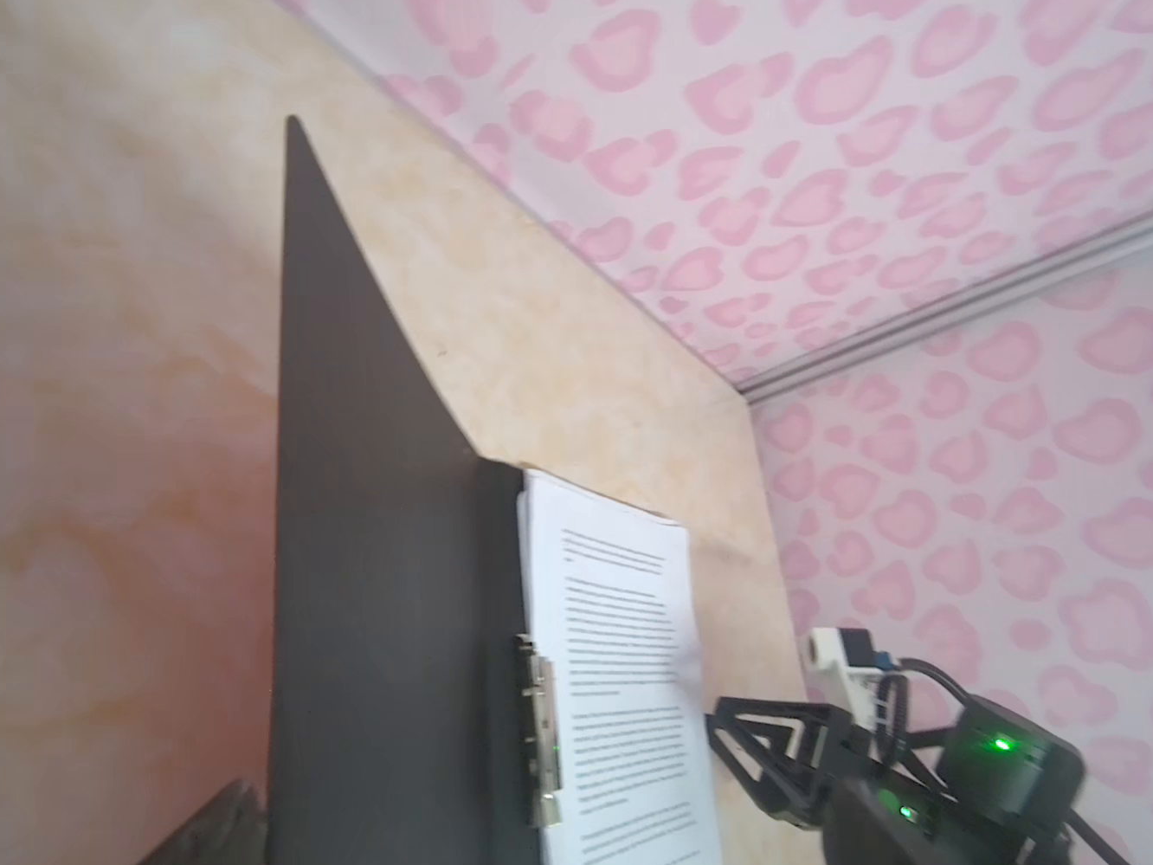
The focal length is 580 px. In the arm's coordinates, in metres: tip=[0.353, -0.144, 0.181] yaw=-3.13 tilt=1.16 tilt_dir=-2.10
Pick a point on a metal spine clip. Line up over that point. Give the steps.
Metal spine clip: at (534, 668)
Going straight down, the gripper lands at: (134, 801)
Error right in the image ~ 0.194 m
Error up in the image ~ 0.061 m
Image right, in the arm's axes = (cos(yaw), sin(yaw)) = (cos(-3.13), sin(-3.13)) = (-1.000, -0.012)
Image up, in the arm's axes = (-sin(yaw), cos(yaw)) = (0.012, -1.000)
Move = error right * image right + error up * image up = 0.194 * (-1.000, -0.012) + 0.061 * (0.012, -1.000) = (-0.193, -0.063) m
Goal = tip + move = (0.353, -0.144) + (-0.193, -0.063) = (0.160, -0.207) m
Distance to move = sqrt((-0.193)**2 + (-0.063)**2) = 0.203 m
Lined up before moving (within 0.02 m)? 0.203 >= 0.02, so no
